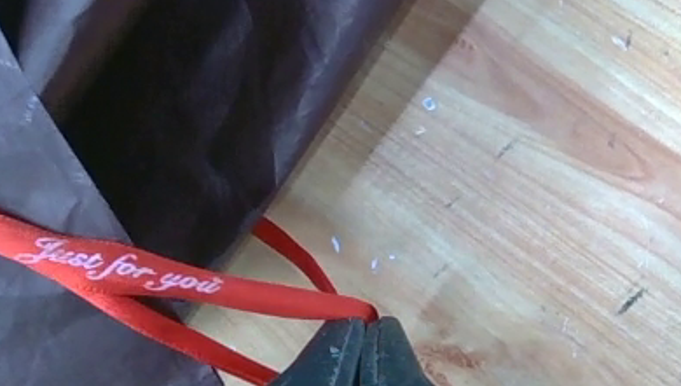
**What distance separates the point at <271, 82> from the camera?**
16.0cm

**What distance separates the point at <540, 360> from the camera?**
16.7cm

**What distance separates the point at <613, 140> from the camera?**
16.4cm

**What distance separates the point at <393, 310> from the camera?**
17.7cm

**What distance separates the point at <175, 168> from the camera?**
16.0cm

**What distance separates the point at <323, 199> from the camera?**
18.4cm

